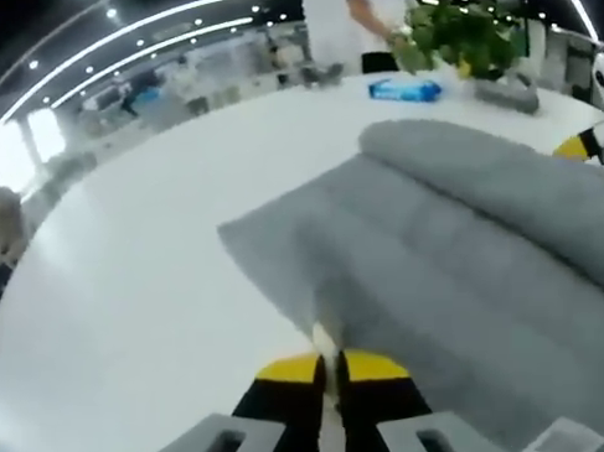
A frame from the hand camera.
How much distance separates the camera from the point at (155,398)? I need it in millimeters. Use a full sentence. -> The depth of the point at (155,398) is 108 millimeters.
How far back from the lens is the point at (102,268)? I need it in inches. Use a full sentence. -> From where the picture was taken, the point at (102,268) is about 8.2 inches away.
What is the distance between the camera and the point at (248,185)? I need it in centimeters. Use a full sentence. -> Relative to the camera, the point at (248,185) sits at a depth of 29.1 centimeters.
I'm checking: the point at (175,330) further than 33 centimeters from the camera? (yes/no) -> no
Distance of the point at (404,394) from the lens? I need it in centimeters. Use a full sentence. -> Measured from the camera, the point at (404,394) is 6.8 centimeters away.
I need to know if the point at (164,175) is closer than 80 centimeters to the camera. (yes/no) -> yes
